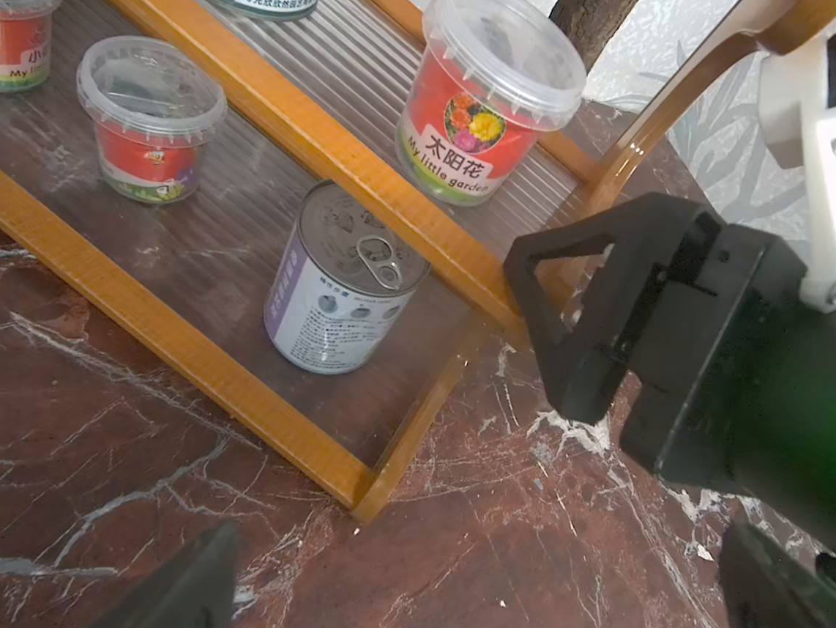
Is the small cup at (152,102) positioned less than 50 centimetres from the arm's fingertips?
yes
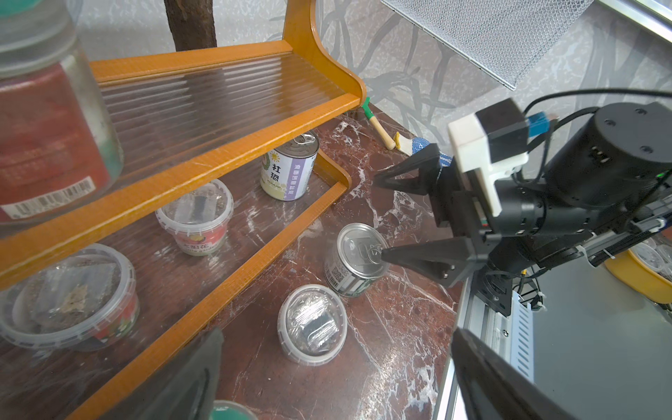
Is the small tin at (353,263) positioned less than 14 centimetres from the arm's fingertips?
no
